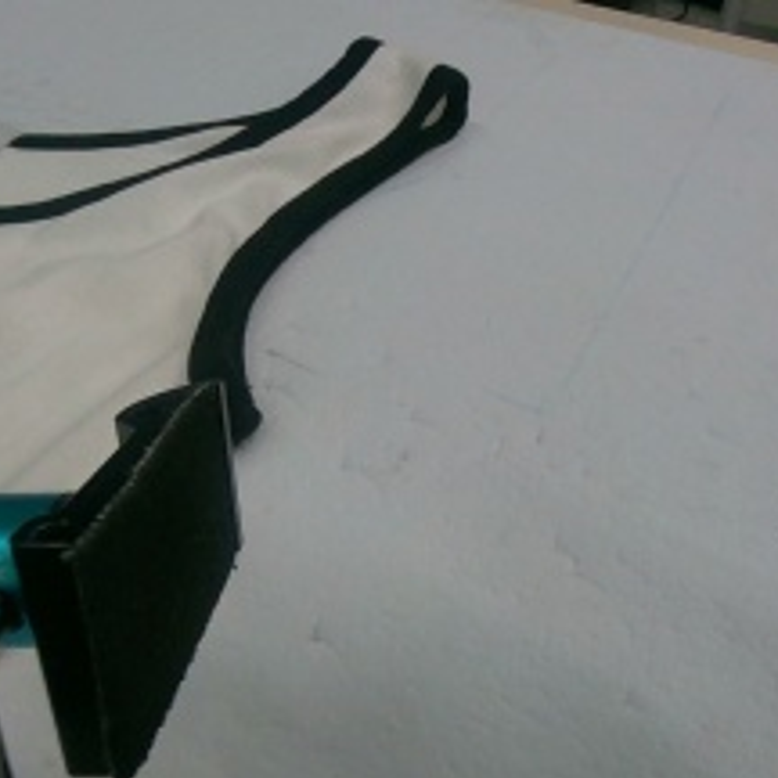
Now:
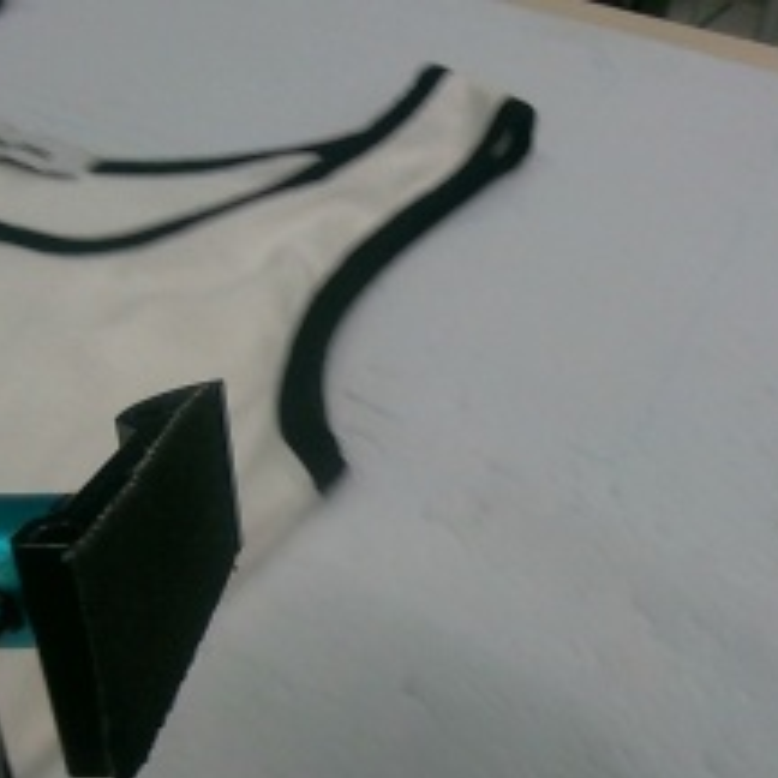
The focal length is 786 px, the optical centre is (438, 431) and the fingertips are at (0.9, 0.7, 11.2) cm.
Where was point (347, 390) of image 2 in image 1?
[268, 347]
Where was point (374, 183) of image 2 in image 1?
[302, 151]
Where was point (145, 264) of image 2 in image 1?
[64, 231]
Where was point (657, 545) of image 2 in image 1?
[583, 489]
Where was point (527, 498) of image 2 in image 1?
[450, 446]
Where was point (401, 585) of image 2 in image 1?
[316, 533]
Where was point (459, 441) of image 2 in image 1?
[382, 393]
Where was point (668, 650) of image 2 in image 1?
[592, 589]
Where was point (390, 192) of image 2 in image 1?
[319, 160]
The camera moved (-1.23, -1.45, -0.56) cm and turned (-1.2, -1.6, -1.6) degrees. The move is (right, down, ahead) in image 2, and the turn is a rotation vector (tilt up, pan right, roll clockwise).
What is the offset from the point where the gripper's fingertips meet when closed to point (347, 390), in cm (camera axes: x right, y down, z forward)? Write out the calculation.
In image 1: (268, 347)
Lens distortion: small
With the camera's turn undone = (268, 347) rotated by (1.2, 1.6, 1.6) degrees = (293, 326)
Disparity in y = 326 - 390 = -64 px
Pixels from centre = 326 - 431 = -105 px
Depth = (focal length · move down - pixels from centre · move ahead) / disparity = (786 · (-1.45) - (-105) · (-0.56)) / (-64) = (-1139.7 - 58.8) / (-64) = -1198.5 / (-64) = 18.7 cm
Right of the camera = (x - centre x) · depth / focal length = (347 - 438) · 18.7 / 786 = -2.2 cm
Down from the camera = (y - centre y) · depth / focal length = (390 - 431) · 18.7 / 786 = -1.0 cm
Offset = (right, down, depth) - fingertips = (-2.2, -1.0, 18.7) - (0.9, 0.7, 11.2) = (-3.1, -1.7, 7.5) cm
Between the fingers? no
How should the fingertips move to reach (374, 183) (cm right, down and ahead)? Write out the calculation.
In image 1: (302, 151)
Lens distortion: small
With the camera's turn undone = (302, 151) rotated by (1.2, 1.6, 1.6) degrees = (332, 130)
Disparity in y = 130 - 183 = -53 px
Pixels from centre = 130 - 431 = -301 px
Depth = (focal length · move down - pixels from centre · move ahead) / disparity = (786 · (-1.45) - (-301) · (-0.56)) / (-53) = (-1139.7 - 168.56) / (-53) = -1308.26 / (-53) = 24.7 cm
Right of the camera = (x - centre x) · depth / focal length = (374 - 438) · 24.7 / 786 = -2.0 cm
Down from the camera = (y - centre y) · depth / focal length = (183 - 431) · 24.7 / 786 = -7.8 cm
Offset = (right, down, depth) - fingertips = (-2.0, -7.8, 24.7) - (0.9, 0.7, 11.2) = (-2.9, -8.5, 13.5) cm
Between the fingers? no
